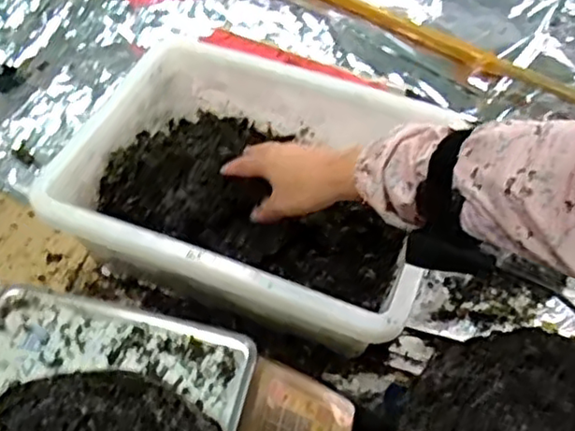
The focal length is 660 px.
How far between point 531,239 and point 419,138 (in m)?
0.115

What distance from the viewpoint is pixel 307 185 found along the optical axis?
1.865 ft

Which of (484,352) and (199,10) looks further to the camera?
(199,10)

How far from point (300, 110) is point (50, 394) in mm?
424

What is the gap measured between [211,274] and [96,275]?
0.630 ft

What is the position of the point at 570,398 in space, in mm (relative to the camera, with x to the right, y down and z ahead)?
(200, 129, 467)

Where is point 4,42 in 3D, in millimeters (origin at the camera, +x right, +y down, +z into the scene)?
(-436, -266, 999)

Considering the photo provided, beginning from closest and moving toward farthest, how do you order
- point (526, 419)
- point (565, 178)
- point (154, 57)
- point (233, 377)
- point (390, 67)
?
point (565, 178) → point (526, 419) → point (233, 377) → point (154, 57) → point (390, 67)

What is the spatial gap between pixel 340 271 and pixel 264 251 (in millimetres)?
79

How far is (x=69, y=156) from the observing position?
2.101ft

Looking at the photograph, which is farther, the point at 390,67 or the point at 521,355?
the point at 390,67

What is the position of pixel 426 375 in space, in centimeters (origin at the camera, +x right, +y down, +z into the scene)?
(10.4, 11.9, 49.1)

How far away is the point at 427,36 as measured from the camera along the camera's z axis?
90.7cm

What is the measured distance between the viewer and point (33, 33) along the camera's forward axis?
0.973 meters

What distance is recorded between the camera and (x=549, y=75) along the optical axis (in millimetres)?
885

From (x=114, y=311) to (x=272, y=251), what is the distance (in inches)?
6.49

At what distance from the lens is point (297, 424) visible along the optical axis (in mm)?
559

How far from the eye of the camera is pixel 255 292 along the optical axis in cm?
55.1

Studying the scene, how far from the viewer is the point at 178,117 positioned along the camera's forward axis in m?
0.822

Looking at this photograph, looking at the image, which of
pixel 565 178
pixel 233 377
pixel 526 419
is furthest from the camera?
pixel 233 377

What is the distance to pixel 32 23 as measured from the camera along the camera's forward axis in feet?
3.236

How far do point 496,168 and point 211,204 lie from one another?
30.2cm

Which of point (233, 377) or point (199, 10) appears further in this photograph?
point (199, 10)
